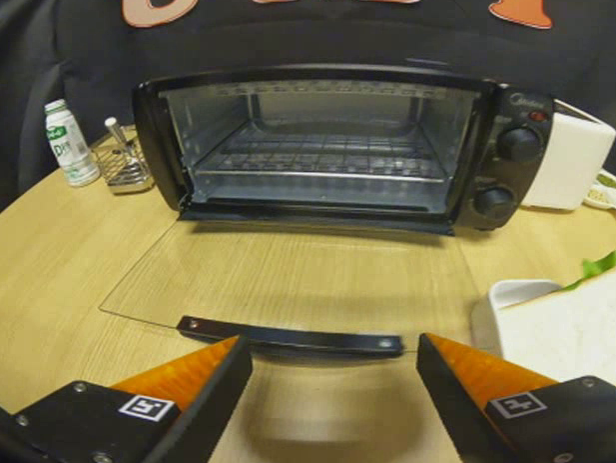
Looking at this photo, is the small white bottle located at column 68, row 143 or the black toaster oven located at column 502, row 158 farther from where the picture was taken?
small white bottle

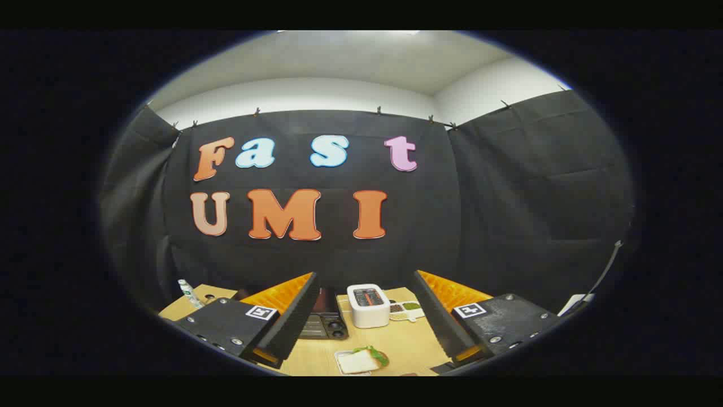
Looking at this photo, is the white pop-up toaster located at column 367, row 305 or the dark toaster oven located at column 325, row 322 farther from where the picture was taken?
white pop-up toaster

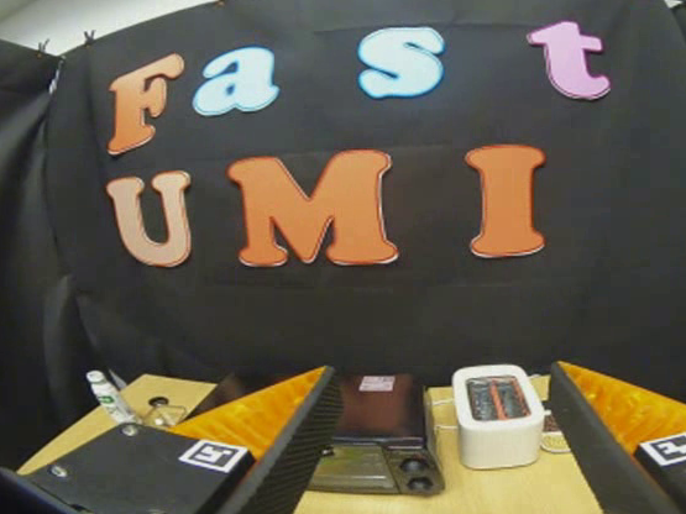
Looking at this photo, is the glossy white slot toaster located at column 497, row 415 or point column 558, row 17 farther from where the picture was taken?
point column 558, row 17

